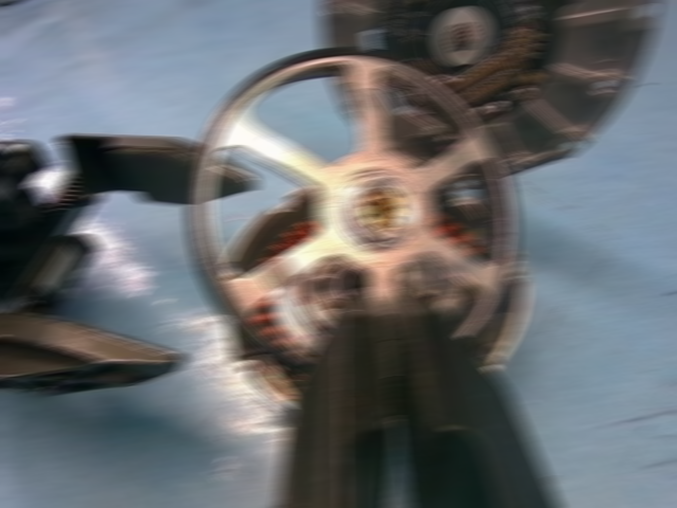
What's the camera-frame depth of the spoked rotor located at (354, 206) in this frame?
9.8 cm

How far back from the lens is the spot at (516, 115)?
12.2 cm

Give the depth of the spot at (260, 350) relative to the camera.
9.3 cm

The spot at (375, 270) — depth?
9.8 cm

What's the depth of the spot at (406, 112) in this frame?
13.1 cm

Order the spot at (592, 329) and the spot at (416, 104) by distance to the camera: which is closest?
the spot at (416, 104)

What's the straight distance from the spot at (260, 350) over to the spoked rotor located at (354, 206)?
3.9 cm

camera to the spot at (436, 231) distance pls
11.2 cm

